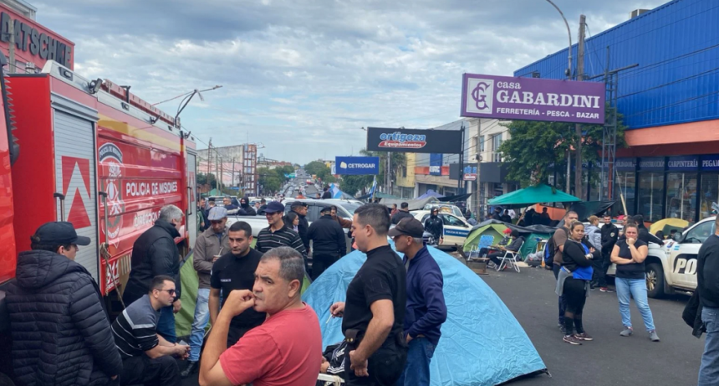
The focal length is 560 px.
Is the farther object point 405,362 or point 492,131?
point 492,131

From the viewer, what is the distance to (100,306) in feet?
11.2

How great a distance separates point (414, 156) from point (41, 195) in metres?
52.3

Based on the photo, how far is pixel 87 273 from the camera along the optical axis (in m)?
3.45

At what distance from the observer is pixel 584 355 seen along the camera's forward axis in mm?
7203

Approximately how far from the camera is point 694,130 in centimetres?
1673

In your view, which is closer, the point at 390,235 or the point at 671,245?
the point at 390,235

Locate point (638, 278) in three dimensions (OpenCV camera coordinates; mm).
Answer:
(3905, 1194, 7844)

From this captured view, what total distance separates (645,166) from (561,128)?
340cm

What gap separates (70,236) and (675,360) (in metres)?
7.02

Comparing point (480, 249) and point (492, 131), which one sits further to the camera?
point (492, 131)

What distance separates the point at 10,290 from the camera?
11.0 ft

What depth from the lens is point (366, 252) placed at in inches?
147

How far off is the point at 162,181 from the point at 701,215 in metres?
16.8

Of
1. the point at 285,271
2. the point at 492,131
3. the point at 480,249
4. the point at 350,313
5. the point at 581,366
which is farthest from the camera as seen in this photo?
the point at 492,131

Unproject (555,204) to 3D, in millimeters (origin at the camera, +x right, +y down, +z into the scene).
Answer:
(9270, 553, 26484)

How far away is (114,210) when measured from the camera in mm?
5719

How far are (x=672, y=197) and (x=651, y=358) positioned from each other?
1415cm

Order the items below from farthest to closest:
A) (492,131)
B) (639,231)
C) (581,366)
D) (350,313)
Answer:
(492,131), (639,231), (581,366), (350,313)

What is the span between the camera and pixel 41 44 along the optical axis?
29.3ft

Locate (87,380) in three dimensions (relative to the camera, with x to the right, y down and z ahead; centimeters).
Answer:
(-167, 115, 343)

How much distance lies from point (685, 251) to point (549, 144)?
436 inches

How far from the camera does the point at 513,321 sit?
261 inches
